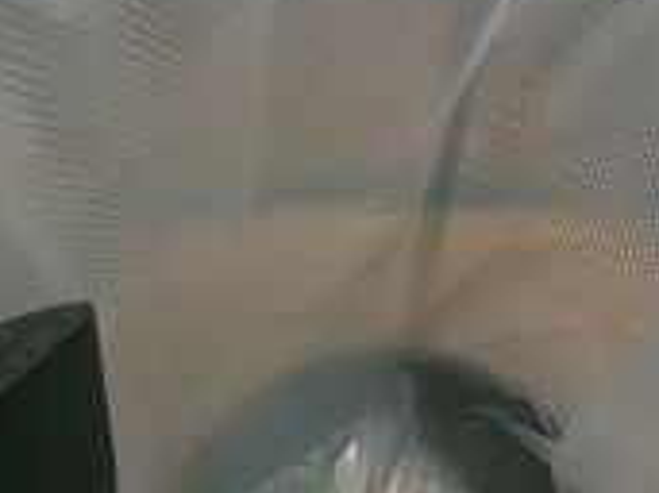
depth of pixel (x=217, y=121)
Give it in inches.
Maybe 9.3 in.
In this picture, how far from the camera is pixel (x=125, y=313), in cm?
Looks like 26.1 cm.
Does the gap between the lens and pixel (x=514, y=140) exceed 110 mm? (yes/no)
Yes.
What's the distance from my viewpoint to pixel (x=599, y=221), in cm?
26.6 cm, roughly.
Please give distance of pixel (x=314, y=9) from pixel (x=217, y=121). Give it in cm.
I get 4.1 cm.
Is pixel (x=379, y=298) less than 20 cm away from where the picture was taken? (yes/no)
No.
